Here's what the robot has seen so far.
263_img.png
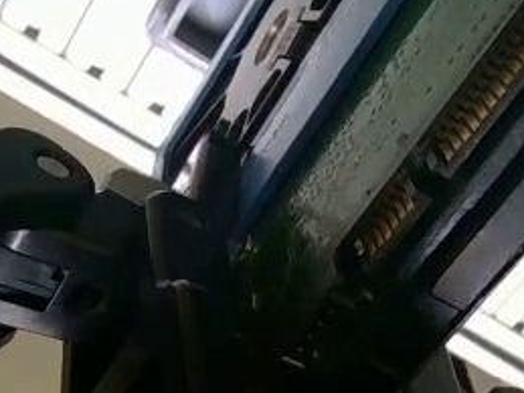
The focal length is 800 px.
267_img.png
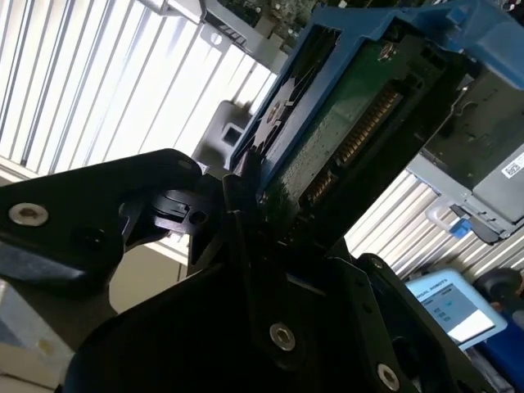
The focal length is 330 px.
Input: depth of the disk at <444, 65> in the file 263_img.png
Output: roughly 4.1 in
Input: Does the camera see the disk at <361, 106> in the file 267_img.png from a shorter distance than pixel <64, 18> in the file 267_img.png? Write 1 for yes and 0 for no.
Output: 1
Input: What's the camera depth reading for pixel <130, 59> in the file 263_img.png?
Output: roughly 18.1 in
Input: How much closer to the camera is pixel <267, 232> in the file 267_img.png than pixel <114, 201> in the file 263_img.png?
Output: 0.9 in
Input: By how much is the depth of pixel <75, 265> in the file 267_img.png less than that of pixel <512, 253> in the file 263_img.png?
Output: 1.5 in
